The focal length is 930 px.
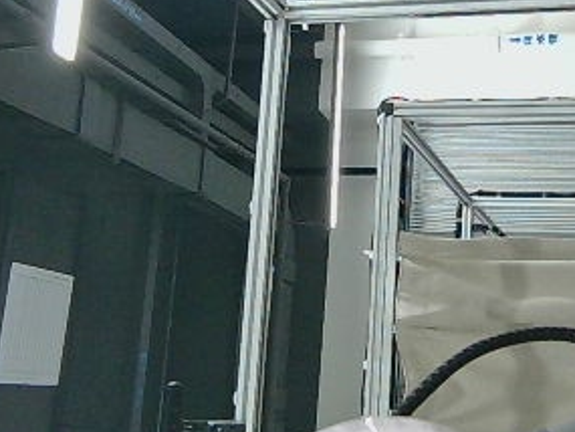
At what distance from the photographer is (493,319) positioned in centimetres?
185.2

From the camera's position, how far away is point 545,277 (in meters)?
1.830

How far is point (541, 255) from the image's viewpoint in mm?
1862

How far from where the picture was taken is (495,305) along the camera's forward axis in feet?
6.086

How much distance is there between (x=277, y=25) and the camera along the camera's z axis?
1.460 meters

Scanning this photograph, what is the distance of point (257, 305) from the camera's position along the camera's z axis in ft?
4.606
